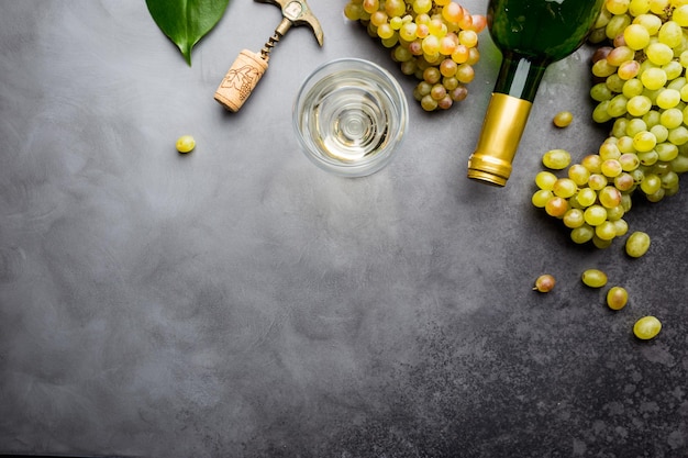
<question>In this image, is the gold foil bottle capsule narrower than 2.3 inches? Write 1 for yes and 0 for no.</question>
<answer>1</answer>
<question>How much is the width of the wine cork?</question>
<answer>Around 1 inch.</answer>
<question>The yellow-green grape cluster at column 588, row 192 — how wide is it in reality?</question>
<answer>Around 3 inches.</answer>
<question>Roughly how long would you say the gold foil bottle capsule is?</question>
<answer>Around 2 inches.</answer>
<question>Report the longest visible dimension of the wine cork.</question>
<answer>Around 2 inches.</answer>
